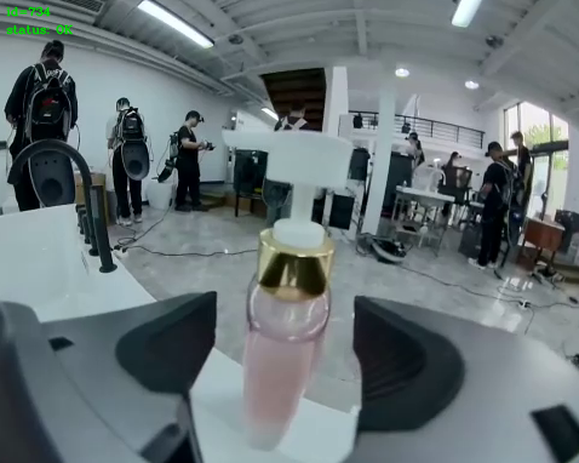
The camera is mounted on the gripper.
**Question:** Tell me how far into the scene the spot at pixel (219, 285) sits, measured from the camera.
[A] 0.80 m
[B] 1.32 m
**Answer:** B

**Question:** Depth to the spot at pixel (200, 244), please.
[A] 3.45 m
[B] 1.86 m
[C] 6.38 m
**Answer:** B

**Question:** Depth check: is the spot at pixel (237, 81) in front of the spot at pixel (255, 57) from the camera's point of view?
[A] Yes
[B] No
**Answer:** B

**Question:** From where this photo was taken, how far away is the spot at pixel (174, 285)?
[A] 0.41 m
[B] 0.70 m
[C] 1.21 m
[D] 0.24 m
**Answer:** C

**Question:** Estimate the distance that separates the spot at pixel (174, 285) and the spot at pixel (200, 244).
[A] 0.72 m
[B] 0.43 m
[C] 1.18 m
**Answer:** A

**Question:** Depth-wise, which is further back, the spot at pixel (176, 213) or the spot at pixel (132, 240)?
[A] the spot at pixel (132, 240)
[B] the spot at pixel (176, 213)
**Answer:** B

